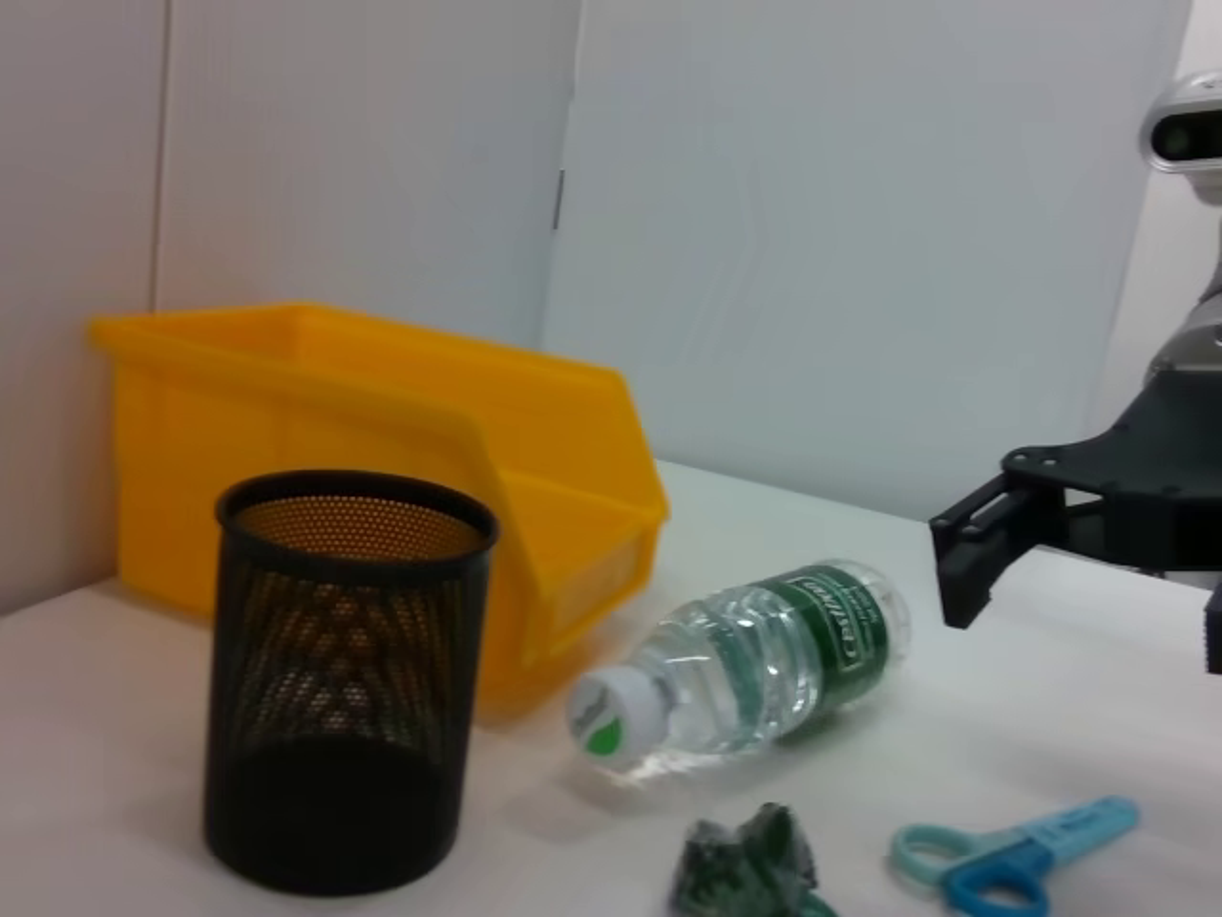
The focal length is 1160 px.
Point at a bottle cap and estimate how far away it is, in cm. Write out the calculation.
Pixel: (617, 705)
Edges: (585, 674), (648, 753)
Size in the image = sqrt((648 - 585)**2 + (753 - 674)**2) = 101 px
True size ~ 3.4 cm
Depth = focal length * true size / size in the image = 1160 * 3.4 / 101 = 39.0 cm
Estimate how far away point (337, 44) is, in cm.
60.3
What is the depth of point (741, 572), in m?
0.66
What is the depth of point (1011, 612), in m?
0.65
